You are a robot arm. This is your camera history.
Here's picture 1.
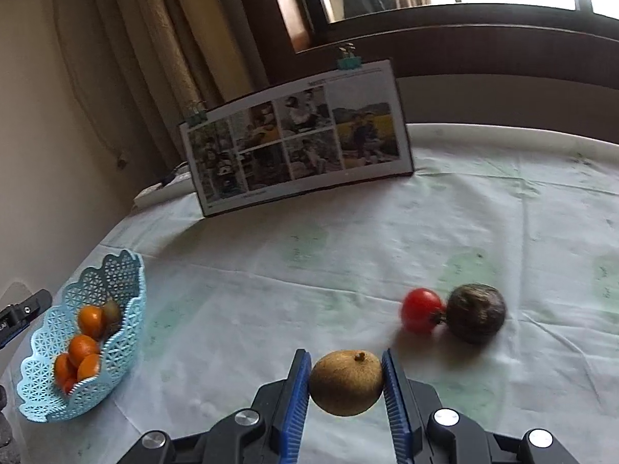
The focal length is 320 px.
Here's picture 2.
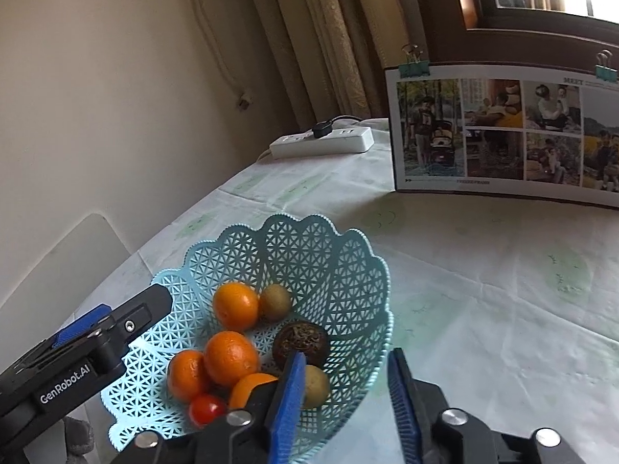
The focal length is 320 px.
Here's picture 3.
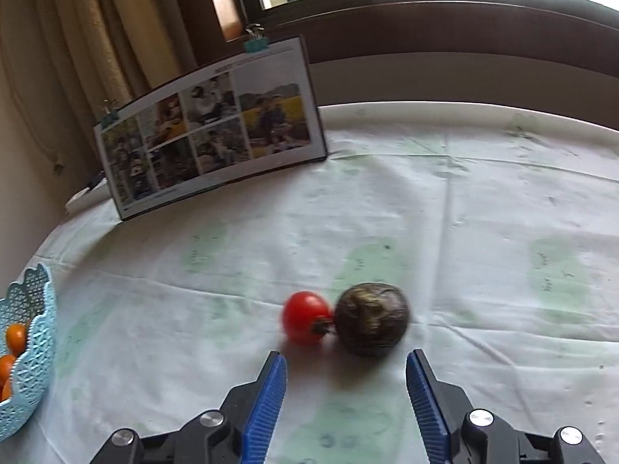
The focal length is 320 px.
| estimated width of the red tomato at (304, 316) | 2.7cm. |
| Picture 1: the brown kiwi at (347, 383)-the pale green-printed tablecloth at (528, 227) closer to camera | The brown kiwi. |
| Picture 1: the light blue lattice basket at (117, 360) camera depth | 19.1cm. |
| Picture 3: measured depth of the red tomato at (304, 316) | 15.7cm. |
